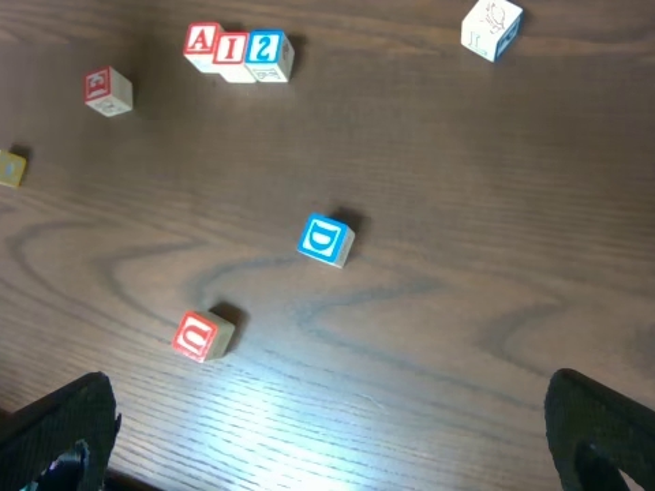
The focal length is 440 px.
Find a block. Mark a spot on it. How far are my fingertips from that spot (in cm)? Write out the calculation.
Where the fingertips would meet: pixel (322, 406), depth ≈ 9.5 cm
Block: pixel (107, 86), depth ≈ 39.2 cm
Forward = object depth - fingertip depth = 39.2 - 9.5 = 29.7 cm
Right of the fingertips ≈ -19.3 cm
Down from the fingertips ≈ -17.5 cm
Distance = sqrt(forward^2 + right^2 + down^2) = sqrt(29.7^2 + (-19.3)^2 + (-17.5)^2) = 39.5 cm
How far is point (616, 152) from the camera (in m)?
0.302
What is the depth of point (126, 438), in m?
0.368
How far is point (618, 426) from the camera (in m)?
0.070
